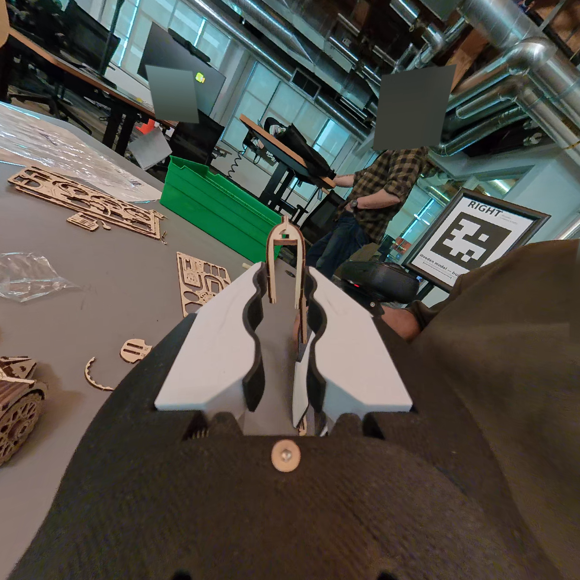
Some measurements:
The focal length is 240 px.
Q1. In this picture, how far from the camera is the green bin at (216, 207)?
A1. The green bin at (216, 207) sits about 52.6 centimetres away.

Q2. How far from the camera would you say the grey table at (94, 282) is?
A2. Its depth is about 25.4 centimetres.

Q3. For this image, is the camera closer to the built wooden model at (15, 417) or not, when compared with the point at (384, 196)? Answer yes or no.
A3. yes

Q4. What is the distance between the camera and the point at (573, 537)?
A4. I'd say 15.6 centimetres.

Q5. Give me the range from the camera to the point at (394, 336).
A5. It's roughly 8.5 centimetres from the lens.

